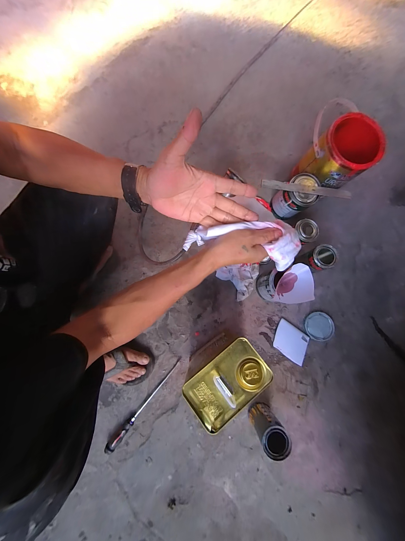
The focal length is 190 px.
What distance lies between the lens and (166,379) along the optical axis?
600 millimetres

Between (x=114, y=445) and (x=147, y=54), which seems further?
(x=147, y=54)

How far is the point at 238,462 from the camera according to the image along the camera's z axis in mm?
561

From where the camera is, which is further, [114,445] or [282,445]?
[114,445]

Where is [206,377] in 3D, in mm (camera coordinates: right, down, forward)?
(8, 216, 390)

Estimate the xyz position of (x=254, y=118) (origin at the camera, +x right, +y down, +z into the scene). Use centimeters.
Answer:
(20.9, -61.4, 78.1)

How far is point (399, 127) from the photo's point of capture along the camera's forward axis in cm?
75.1

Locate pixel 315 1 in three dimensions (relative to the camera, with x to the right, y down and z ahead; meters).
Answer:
(0.539, -1.281, 0.923)

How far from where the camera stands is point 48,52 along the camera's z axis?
0.890m

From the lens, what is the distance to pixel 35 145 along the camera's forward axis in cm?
27.7

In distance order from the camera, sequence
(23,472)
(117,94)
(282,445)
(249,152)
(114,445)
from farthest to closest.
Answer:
(117,94), (249,152), (114,445), (282,445), (23,472)

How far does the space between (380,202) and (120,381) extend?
3.541 feet

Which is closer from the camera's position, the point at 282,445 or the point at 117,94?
the point at 282,445

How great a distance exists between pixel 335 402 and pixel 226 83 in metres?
1.251

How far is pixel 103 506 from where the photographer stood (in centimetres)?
54.3

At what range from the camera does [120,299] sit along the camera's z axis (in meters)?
0.331

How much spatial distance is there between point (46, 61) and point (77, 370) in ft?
4.473

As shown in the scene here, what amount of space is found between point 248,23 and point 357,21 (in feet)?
1.605

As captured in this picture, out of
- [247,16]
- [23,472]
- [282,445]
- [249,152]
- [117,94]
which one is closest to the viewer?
[23,472]

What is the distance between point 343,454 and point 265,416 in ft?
0.941

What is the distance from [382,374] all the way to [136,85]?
144.0 centimetres

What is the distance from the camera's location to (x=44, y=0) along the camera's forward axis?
0.892m

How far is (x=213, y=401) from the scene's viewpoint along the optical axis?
37.8cm
